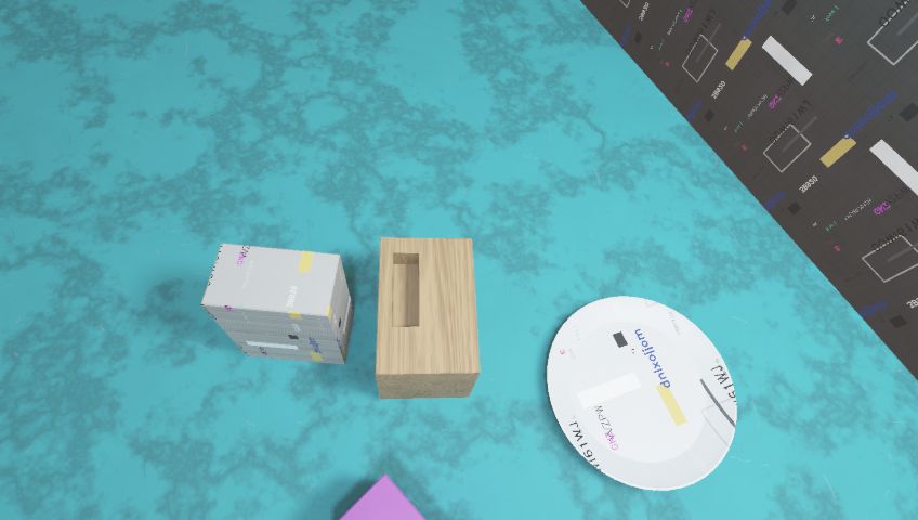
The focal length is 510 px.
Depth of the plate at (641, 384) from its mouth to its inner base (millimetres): 8
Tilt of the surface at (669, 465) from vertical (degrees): 68
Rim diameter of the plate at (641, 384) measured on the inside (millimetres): 139
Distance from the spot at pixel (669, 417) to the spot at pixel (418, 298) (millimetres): 205
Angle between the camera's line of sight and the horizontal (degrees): 62
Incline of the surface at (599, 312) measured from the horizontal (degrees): 25
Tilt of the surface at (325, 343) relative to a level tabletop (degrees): 90
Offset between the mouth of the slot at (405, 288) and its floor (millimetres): 16
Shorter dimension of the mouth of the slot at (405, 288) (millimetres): 18
